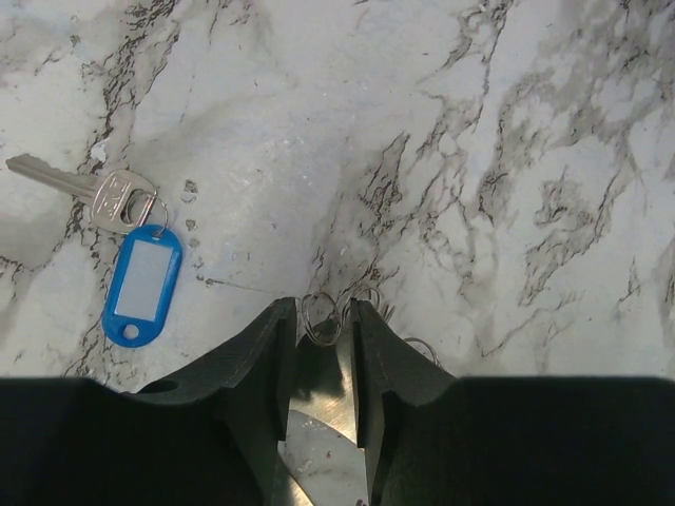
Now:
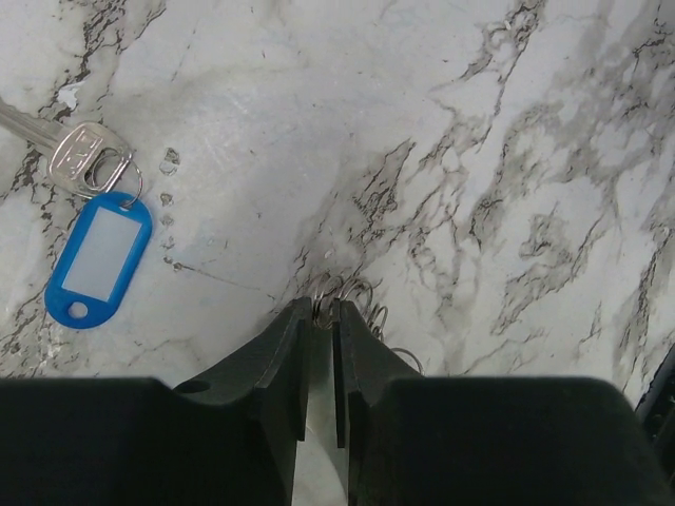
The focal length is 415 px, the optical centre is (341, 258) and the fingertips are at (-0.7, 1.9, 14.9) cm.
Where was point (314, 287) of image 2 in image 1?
[334, 284]
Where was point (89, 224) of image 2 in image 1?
[129, 256]
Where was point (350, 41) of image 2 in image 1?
[332, 55]
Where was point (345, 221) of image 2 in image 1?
[354, 219]
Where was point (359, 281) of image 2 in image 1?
[376, 273]
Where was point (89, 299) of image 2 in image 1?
[138, 321]
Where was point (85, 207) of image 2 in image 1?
[124, 242]
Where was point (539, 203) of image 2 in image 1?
[547, 170]
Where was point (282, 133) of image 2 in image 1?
[283, 149]
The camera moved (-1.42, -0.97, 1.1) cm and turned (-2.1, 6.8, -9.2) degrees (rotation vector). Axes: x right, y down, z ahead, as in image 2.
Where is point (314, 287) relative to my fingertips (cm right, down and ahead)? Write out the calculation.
In image 1: (334, 284)
Lens distortion: small
With the camera's turn undone = (334, 284) rotated by (2.1, -6.8, 9.2) degrees = (282, 264)
Parallax in x = 282 − 314 = -32 px
Pixels from centre = 282 − 341 = -59 px
Depth = (focal length × move right − pixels from centre × move ahead) / parallax = (415 × (-1.42) − (-59) × 1.1) / (-32) = (-589.3 − (-64.9)) / (-32) = -524.4 / (-32) = 16.4 cm
Right of the camera = (x − centre x) × depth / focal length = (314 − 341) × 16.4 / 415 = -1.1 cm
Down from the camera = (y − centre y) × depth / focal length = (287 − 258) × 16.4 / 415 = 1.1 cm
From the fingertips = (right, down, depth) − fingertips = (-1.1, 1.1, 16.4) − (-0.7, 1.9, 14.9) = (-0.4, -0.8, 1.5) cm
Would the fingertips close on that exact spot? maybe
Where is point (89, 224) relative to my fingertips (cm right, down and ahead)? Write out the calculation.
In image 1: (129, 256)
Lens distortion: small
With the camera's turn undone = (129, 256) rotated by (2.1, -6.8, 9.2) degrees = (67, 200)
Parallax in y = 200 − 224 = -24 px
Pixels from centre = 200 − 258 = -58 px
Depth = (focal length × move down − pixels from centre × move ahead) / parallax = (415 × (-0.97) − (-58) × 1.1) / (-24) = (-402.55 − (-63.8)) / (-24) = -338.75 / (-24) = 14.1 cm
Right of the camera = (x − centre x) × depth / focal length = (89 − 341) × 14.1 / 415 = -8.6 cm
Down from the camera = (y − centre y) × depth / focal length = (224 − 258) × 14.1 / 415 = -1.2 cm
From the fingertips = (right, down, depth) − fingertips = (-8.6, -1.2, 14.1) − (-0.7, 1.9, 14.9) = (-7.9, -3.1, -0.8) cm
Would the fingertips close on that exact spot? no
